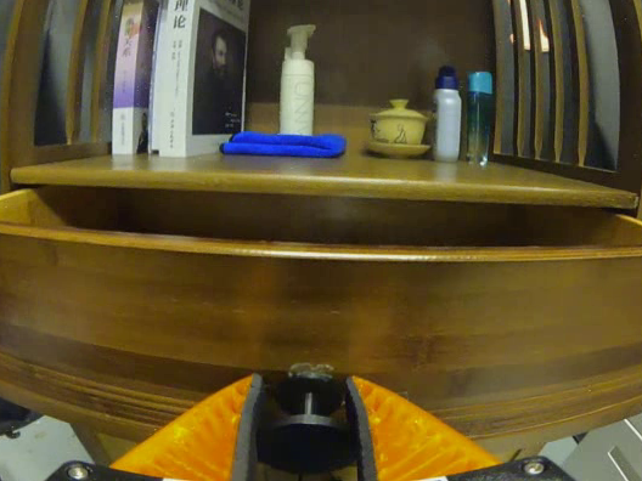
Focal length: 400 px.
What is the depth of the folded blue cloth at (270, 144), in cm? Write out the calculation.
Real size ≈ 14.4 cm
Opposite edges: (225, 143), (346, 146)
Size in pixels = sqrt((346 - 225)^2 + (146 - 143)^2) = 121 px
Depth = focal length * real size / size in pixels = 400 * 14.4 / 121 = 47.6 cm
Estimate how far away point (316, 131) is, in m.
0.614
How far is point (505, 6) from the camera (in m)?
0.494
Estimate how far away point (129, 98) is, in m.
0.440
